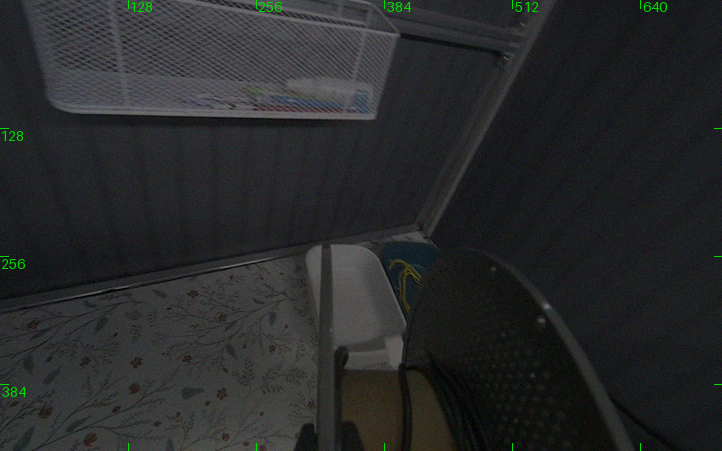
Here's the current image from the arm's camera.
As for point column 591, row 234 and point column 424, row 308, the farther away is point column 591, row 234.
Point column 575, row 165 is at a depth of 69 centimetres.
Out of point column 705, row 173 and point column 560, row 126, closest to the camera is point column 705, row 173.
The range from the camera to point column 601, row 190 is 65 centimetres.
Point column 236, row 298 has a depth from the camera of 61 centimetres.
